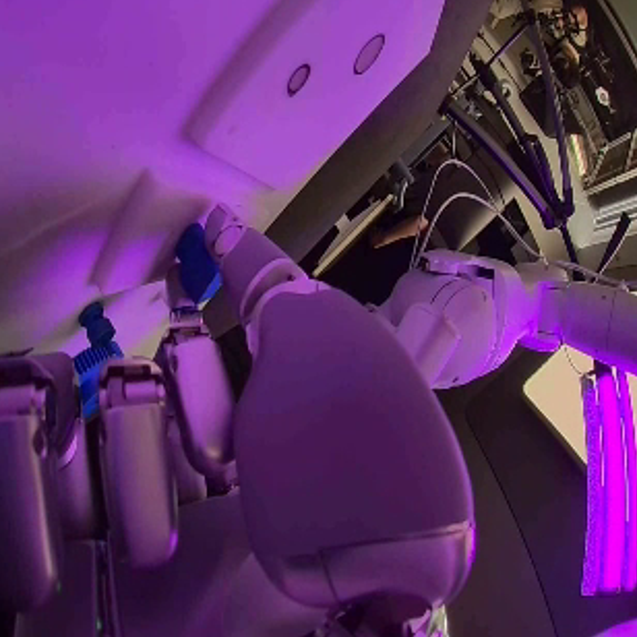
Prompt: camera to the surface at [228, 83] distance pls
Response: 8 centimeters

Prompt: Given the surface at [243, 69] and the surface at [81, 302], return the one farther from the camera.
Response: the surface at [81, 302]

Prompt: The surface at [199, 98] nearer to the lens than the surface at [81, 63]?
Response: nope

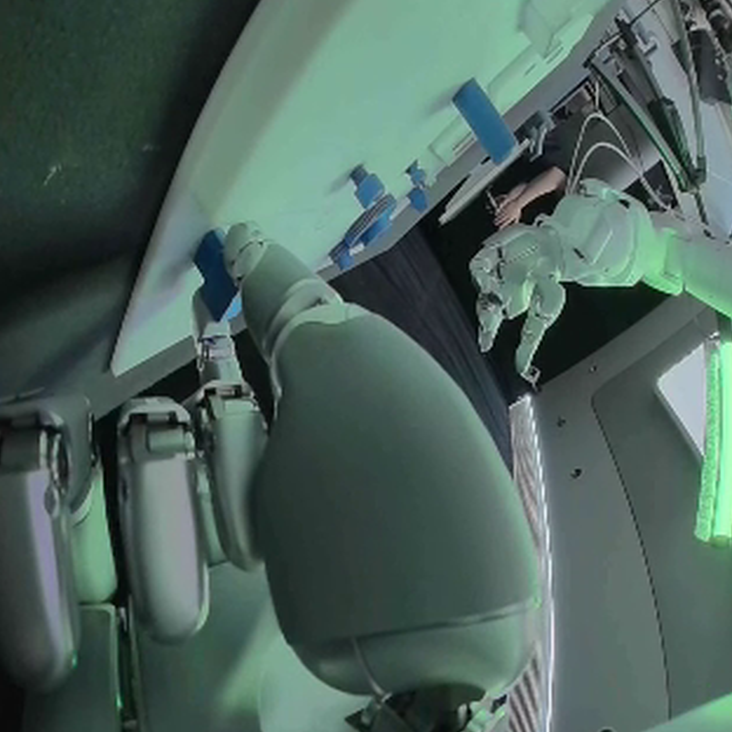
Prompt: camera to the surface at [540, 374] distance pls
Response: 300 centimeters

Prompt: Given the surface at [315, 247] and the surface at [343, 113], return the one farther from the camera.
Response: the surface at [315, 247]

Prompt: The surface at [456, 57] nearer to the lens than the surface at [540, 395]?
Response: yep

